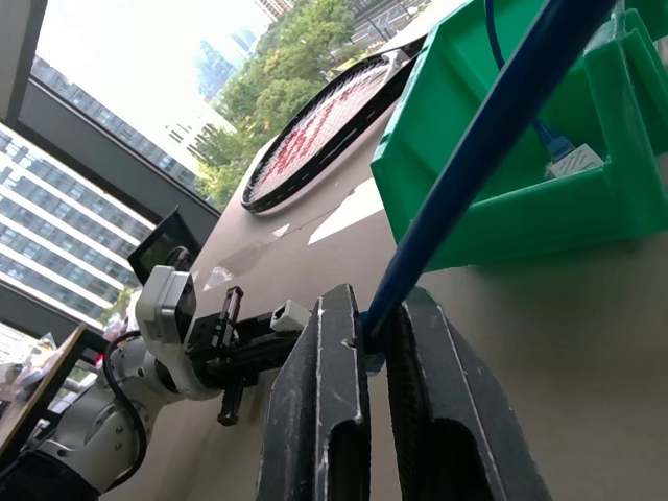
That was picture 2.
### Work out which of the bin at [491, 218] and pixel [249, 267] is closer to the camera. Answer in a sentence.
In the depth comparison of the bin at [491, 218] and pixel [249, 267], the closer one is the bin at [491, 218].

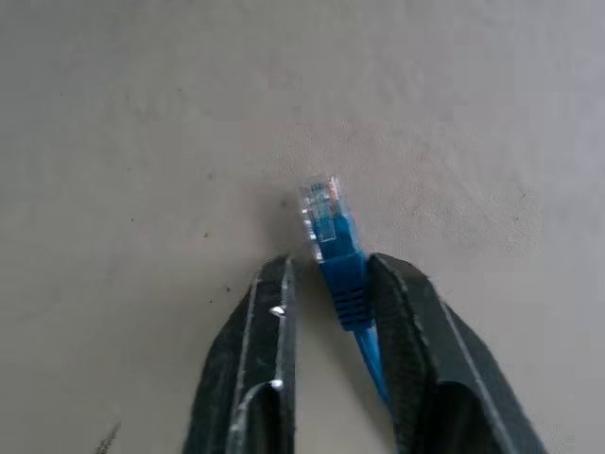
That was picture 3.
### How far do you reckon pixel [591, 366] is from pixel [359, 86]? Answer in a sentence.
Pixel [591, 366] and pixel [359, 86] are 0.110m apart.

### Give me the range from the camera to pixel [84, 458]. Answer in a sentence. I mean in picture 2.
Pixel [84, 458] lies at roughly 0.274m from the camera.

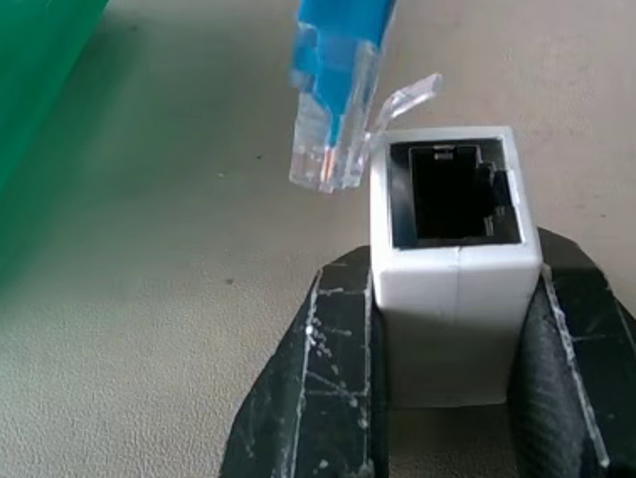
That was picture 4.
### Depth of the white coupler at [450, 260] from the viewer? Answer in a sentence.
The estimated depth of the white coupler at [450, 260] from the camera is 0.068m.

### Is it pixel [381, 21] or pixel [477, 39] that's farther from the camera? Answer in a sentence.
Of pixel [381, 21] and pixel [477, 39], the more remote from the camera is pixel [477, 39].

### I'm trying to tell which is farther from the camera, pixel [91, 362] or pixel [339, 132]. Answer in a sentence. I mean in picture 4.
Comparing how far pixel [91, 362] and pixel [339, 132] are from the camera, the farther is pixel [91, 362].

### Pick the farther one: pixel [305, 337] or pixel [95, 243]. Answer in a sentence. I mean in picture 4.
Measured from the camera, the farther of pixel [305, 337] and pixel [95, 243] is pixel [95, 243].

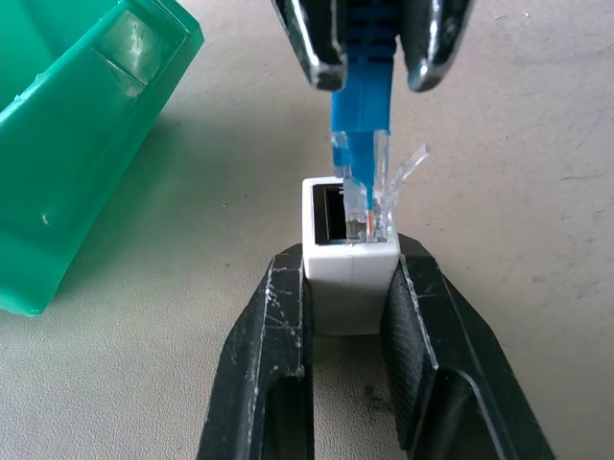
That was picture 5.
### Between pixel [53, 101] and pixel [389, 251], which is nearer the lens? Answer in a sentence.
In the comparison between pixel [389, 251] and pixel [53, 101], the closer to the camera is pixel [389, 251].

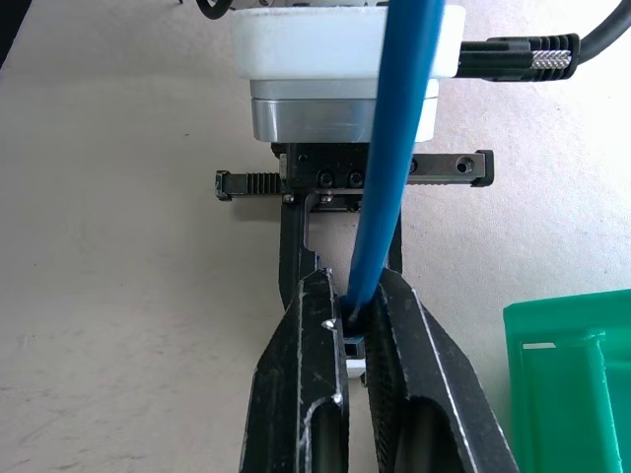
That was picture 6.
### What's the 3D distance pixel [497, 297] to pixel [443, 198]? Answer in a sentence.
The actual distance between pixel [497, 297] and pixel [443, 198] is close to 0.053m.

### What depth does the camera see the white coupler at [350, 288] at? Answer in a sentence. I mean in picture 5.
Relative to the camera, the white coupler at [350, 288] sits at a depth of 0.075m.

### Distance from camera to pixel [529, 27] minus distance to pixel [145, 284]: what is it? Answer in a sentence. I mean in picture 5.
The distance from the camera to pixel [529, 27] minus the distance to pixel [145, 284] comes out to 0.077m.

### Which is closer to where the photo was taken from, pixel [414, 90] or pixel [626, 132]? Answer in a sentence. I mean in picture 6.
Between pixel [414, 90] and pixel [626, 132], the one that comes first in depth is pixel [414, 90].

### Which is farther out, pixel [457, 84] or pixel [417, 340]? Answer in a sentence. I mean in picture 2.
Between pixel [457, 84] and pixel [417, 340], the object deeper in the scene is pixel [457, 84].

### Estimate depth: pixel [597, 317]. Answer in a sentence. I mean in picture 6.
Pixel [597, 317] sits 0.124m from the camera.

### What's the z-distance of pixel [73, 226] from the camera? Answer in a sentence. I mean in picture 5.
Pixel [73, 226] sits 0.088m from the camera.

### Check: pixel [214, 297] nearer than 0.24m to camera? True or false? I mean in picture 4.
true

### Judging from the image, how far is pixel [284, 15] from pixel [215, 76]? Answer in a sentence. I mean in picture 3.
Pixel [284, 15] and pixel [215, 76] sit about 0.026m from each other.

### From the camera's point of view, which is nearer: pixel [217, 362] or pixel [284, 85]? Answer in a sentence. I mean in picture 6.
The nearer to the camera, of pixel [217, 362] and pixel [284, 85], is pixel [284, 85].

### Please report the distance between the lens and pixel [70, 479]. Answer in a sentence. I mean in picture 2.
Pixel [70, 479] has a depth from the camera of 0.265m.

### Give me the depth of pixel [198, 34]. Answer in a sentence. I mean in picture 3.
The range from the camera to pixel [198, 34] is 0.103m.

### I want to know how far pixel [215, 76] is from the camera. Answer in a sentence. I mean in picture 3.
The camera sees pixel [215, 76] at a depth of 0.104m.

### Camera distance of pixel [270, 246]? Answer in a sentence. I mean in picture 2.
Seen from the camera, pixel [270, 246] lies at a depth of 0.502m.

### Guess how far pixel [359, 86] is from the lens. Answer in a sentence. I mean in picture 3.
Pixel [359, 86] has a depth from the camera of 0.106m.

